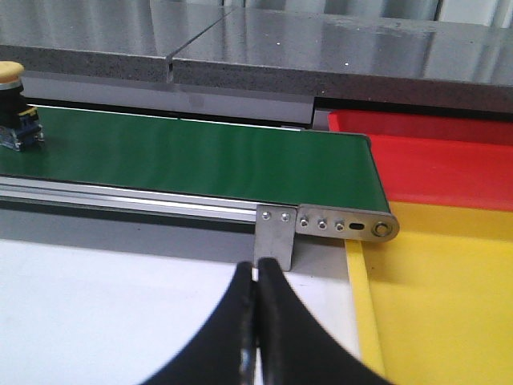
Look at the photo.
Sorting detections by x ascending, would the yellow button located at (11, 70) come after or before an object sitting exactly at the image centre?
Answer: before
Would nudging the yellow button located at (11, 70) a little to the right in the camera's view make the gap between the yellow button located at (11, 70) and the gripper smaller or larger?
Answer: smaller
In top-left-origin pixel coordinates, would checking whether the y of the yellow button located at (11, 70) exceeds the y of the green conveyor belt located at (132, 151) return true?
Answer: no
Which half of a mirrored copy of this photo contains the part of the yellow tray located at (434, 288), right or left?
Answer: left
